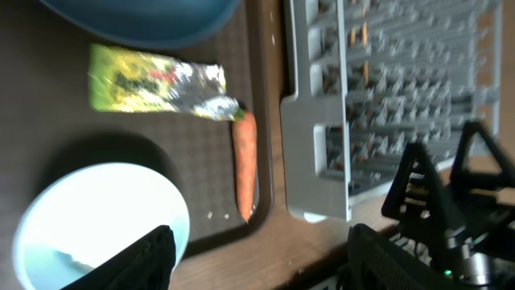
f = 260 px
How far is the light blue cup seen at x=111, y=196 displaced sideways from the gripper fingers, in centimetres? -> 13.7cm left.
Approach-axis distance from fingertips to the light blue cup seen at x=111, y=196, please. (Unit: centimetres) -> About 12.5cm.
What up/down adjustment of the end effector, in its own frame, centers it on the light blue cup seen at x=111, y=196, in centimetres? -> 7.7cm down.
